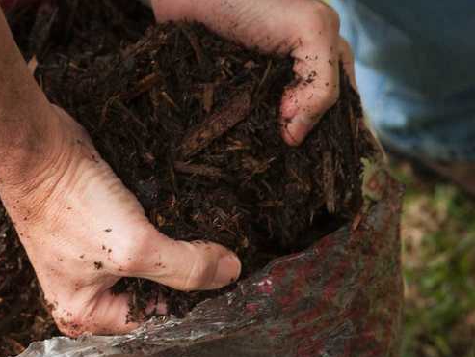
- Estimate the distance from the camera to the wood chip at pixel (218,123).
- About 79.5cm.
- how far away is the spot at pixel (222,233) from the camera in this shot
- About 77.9cm.
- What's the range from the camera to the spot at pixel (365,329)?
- About 81.9cm.
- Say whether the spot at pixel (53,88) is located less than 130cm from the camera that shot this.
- Yes.
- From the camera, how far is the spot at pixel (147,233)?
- About 73.5cm.
